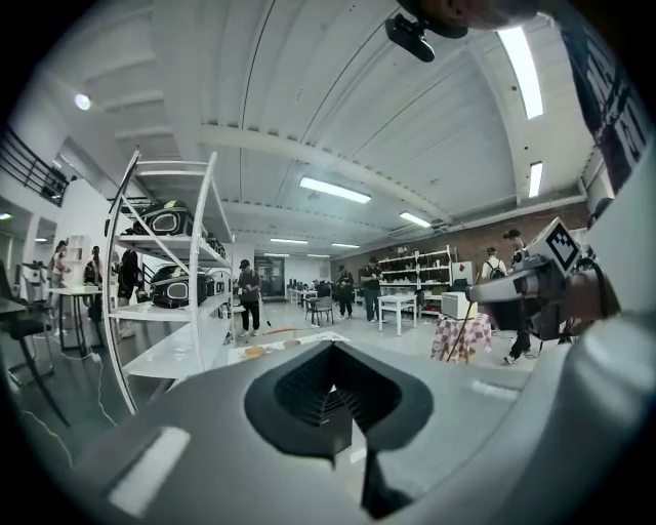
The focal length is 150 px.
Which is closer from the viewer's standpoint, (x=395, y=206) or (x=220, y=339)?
(x=220, y=339)

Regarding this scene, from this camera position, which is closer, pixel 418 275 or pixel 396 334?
pixel 396 334

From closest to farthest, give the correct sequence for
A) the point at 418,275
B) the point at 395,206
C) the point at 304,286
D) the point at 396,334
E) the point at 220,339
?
1. the point at 220,339
2. the point at 396,334
3. the point at 395,206
4. the point at 418,275
5. the point at 304,286

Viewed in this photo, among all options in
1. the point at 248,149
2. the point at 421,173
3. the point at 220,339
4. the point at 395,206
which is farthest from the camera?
the point at 395,206

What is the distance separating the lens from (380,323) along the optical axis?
3240 mm

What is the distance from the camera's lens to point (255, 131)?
53.73 inches

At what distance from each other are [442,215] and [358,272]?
10.888 feet

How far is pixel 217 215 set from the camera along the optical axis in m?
1.27

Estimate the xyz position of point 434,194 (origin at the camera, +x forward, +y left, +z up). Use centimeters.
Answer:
(270.2, -218.9, 144.6)

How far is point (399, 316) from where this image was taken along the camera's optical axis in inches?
110.90

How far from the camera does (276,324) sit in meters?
3.74

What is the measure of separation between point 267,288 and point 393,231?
4899mm

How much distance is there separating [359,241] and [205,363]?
17.914ft

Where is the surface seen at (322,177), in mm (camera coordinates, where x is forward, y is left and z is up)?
(2393, 108, 1436)

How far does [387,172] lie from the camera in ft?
7.26

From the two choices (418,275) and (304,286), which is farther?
(304,286)

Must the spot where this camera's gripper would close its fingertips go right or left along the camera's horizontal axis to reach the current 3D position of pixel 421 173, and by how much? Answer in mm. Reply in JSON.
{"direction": "right", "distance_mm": 1537}

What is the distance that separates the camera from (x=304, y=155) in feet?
5.47

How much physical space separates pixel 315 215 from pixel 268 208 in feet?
3.85

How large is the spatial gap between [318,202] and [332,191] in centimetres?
118.6

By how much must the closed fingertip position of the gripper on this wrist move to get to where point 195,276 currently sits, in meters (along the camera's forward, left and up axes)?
(0.540, 0.694, -0.012)

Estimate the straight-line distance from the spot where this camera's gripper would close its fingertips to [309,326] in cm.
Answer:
387.6

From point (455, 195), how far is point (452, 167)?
106.3 cm

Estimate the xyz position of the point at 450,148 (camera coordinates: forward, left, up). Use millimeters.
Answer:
(1483, -1653, 1573)

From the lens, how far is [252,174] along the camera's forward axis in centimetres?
216.4

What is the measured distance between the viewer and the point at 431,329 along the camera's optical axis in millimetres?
2854

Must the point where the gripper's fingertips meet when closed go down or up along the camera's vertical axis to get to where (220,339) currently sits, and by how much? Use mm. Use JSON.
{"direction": "down", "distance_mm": 693}
